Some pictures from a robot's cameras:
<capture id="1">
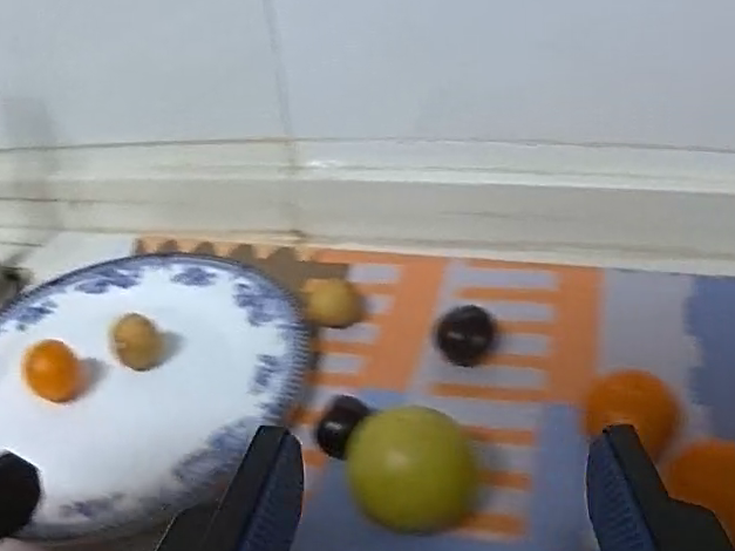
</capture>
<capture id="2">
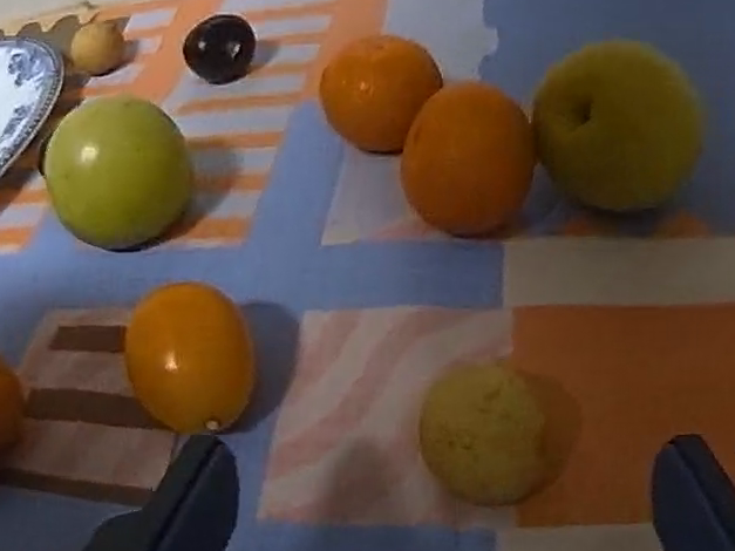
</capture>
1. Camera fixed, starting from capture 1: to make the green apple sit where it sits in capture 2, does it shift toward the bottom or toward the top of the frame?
toward the top
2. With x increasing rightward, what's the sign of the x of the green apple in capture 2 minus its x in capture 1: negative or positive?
positive
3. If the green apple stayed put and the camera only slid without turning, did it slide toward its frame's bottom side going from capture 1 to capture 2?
yes
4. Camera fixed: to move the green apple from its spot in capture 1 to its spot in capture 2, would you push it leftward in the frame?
no
